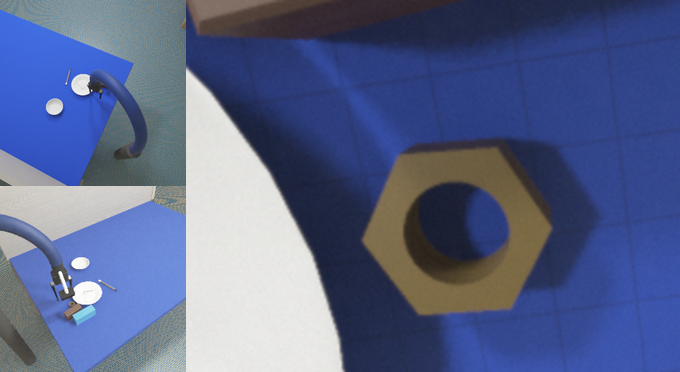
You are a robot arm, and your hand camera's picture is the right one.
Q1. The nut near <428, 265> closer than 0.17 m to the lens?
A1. Yes.

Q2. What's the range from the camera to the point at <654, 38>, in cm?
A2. 11.4 cm.

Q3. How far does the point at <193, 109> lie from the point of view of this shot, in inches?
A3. 4.2 in.

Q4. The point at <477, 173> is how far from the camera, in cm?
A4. 10.8 cm.

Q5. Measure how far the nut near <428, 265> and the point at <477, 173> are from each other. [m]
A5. 0.019 m.

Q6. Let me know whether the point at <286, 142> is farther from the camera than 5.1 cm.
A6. Yes.

